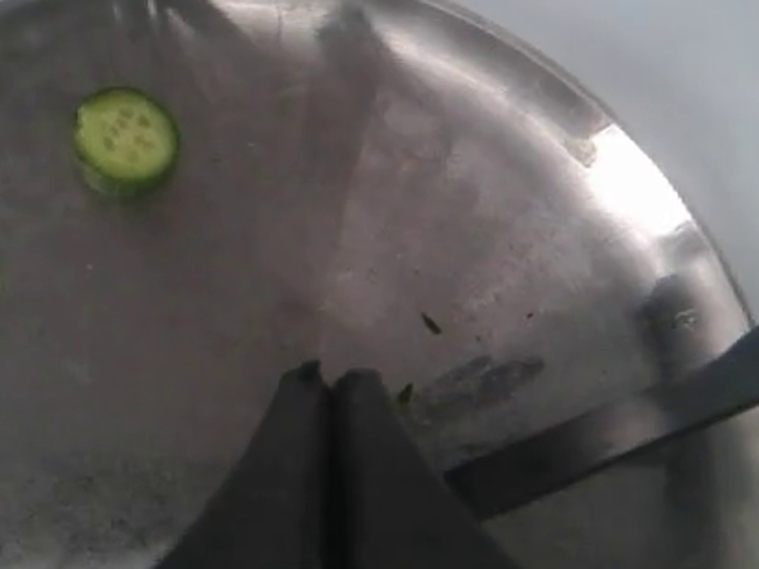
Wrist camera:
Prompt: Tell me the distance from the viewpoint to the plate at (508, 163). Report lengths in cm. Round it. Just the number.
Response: 26

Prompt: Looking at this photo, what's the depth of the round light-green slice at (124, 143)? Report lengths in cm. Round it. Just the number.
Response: 22

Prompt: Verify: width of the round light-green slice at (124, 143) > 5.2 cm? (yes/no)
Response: no

